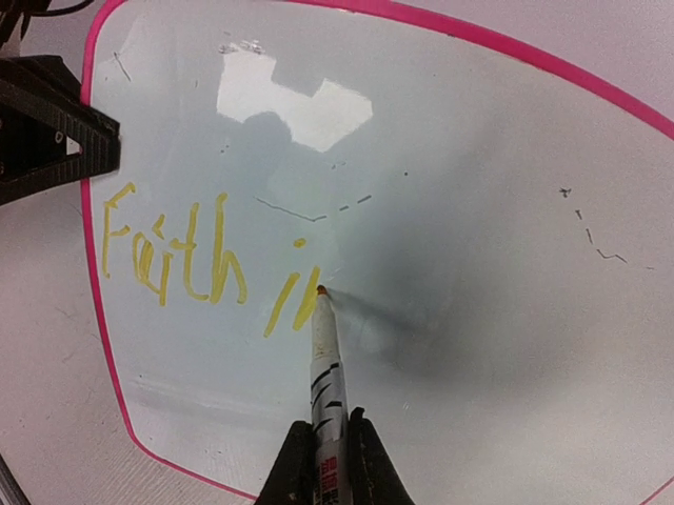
Of the spot at pixel (140, 120) and the spot at pixel (529, 395), the more remote from the camera is the spot at pixel (529, 395).
distance from the spot at pixel (140, 120) to the marker at pixel (326, 368) is roughly 106 mm
Measured from the camera, the marker at pixel (326, 368) is 100 mm away.
Of the spot at pixel (487, 249) and the spot at pixel (527, 18), the one with the larger depth is the spot at pixel (487, 249).
